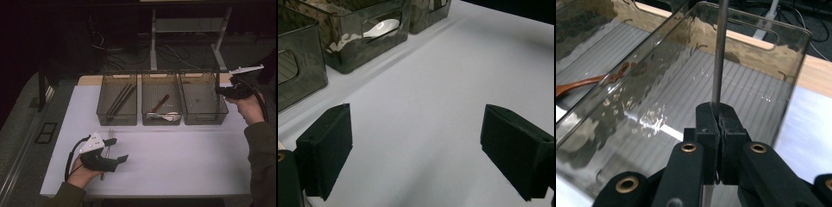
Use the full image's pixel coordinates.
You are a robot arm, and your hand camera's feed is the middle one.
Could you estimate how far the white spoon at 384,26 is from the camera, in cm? Approximately 26.7 cm.
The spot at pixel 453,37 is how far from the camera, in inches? 14.6 in, roughly.
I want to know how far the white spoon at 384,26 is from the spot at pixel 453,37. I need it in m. Approximately 0.158 m.
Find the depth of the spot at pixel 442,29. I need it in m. That's 0.389 m.
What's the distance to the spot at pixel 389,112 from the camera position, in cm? Looks like 20.9 cm.
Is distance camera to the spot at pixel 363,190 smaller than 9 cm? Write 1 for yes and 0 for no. 0
